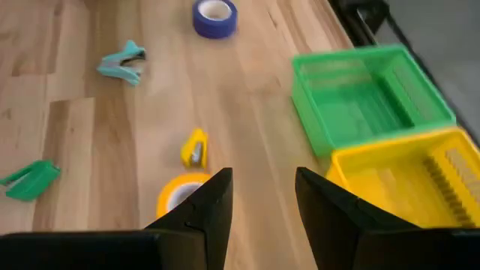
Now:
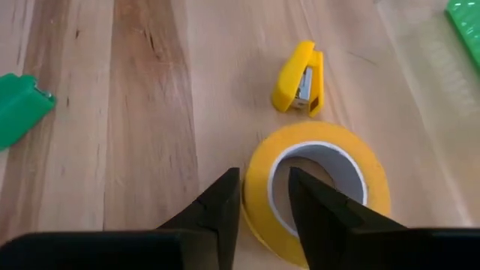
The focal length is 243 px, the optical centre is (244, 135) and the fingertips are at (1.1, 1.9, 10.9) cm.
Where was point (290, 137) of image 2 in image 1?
[181, 182]
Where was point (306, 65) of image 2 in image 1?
[196, 142]
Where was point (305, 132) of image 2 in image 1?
[188, 179]
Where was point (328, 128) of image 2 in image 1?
[200, 176]
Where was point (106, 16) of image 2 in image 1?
[89, 118]
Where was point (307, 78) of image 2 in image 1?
[198, 148]
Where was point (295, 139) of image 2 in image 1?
[183, 183]
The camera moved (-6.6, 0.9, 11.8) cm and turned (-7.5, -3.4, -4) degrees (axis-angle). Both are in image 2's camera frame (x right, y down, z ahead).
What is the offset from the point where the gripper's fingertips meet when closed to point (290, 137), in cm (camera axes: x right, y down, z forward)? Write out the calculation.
Match in image 1: (181, 182)
Lens distortion: small
Without the rotation = (181, 182) rotated by (7.5, 3.4, 4) degrees = (195, 145)
Parallax in x = 195 − 290 = -95 px
Pixels from centre = 195 − 244 = -49 px
Depth = (focal length × move right − pixels from centre × move ahead) ÷ parallax = (243 × (-6.6) − (-49) × 11.8) ÷ (-95) = (-1603.8 − (-578.2)) ÷ (-95) = -1025.6 ÷ (-95) = 10.8 cm
Right of the camera = (x − centre x) × depth ÷ focal length = (290 − 244) × 10.8 ÷ 243 = 2.0 cm
Down from the camera = (y − centre y) × depth ÷ focal length = (137 − 135) × 10.8 ÷ 243 = 0.1 cm
Offset = (right, down, depth) − fingertips = (2.0, 0.1, 10.8) − (1.1, 1.9, 10.9) = (0.9, -1.8, -0.1) cm
Would the fingertips close on that exact spot? maybe
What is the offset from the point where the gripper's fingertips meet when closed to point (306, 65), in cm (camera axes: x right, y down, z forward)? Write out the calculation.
Match in image 1: (196, 142)
Lens distortion: small
Without the rotation = (196, 142) rotated by (7.5, 3.4, 4) degrees = (211, 107)
Parallax in x = 211 − 306 = -95 px
Pixels from centre = 211 − 244 = -33 px
Depth = (focal length × move right − pixels from centre × move ahead) ÷ parallax = (243 × (-6.6) − (-33) × 11.8) ÷ (-95) = (-1603.8 − (-389.4)) ÷ (-95) = -1214.4 ÷ (-95) = 12.8 cm
Right of the camera = (x − centre x) × depth ÷ focal length = (306 − 244) × 12.8 ÷ 243 = 3.3 cm
Down from the camera = (y − centre y) × depth ÷ focal length = (65 − 135) × 12.8 ÷ 243 = -3.7 cm
Offset = (right, down, depth) − fingertips = (3.3, -3.7, 12.8) − (1.1, 1.9, 10.9) = (2.2, -5.6, 1.9) cm
Would the fingertips close on that exact spot? no
